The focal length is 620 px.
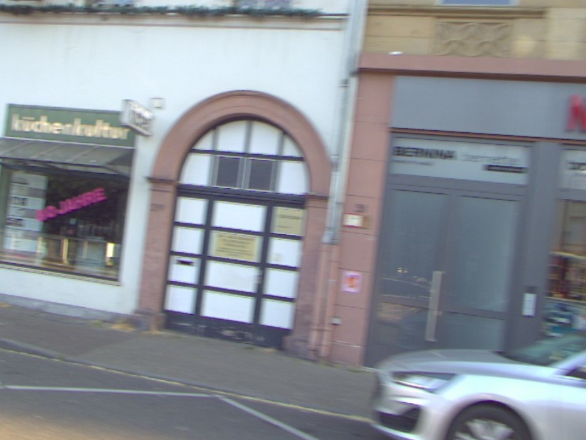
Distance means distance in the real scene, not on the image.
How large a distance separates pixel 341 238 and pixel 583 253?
17.7 feet

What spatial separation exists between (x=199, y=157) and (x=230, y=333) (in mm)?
2929

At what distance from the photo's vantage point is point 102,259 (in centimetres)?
1233

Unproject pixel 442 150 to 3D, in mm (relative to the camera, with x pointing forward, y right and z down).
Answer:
(9733, 2233, -996)

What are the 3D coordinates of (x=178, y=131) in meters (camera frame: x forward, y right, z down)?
(10.41, -1.94, -1.43)

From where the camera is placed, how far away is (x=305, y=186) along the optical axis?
10220 millimetres

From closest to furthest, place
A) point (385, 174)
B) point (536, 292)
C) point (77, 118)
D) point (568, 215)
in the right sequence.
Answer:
point (536, 292) < point (385, 174) < point (77, 118) < point (568, 215)

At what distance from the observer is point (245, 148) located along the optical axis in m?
10.4

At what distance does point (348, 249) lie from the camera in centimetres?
972

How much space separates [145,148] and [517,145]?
5.87m

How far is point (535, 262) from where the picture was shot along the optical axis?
922 centimetres

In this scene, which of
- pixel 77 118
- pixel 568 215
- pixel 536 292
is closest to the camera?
pixel 536 292

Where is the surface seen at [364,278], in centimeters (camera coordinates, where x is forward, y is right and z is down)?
(967, 108, 87)

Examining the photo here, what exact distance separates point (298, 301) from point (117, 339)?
9.41 ft

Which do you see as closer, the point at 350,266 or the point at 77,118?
the point at 350,266

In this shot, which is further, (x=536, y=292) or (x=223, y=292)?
(x=223, y=292)

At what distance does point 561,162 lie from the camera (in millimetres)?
9348

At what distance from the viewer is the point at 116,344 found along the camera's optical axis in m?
8.87

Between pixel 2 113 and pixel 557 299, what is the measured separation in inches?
428

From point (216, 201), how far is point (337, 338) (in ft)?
9.75

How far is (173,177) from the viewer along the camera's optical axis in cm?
1040

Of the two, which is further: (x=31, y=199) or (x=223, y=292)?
(x=31, y=199)

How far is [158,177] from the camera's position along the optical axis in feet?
34.1
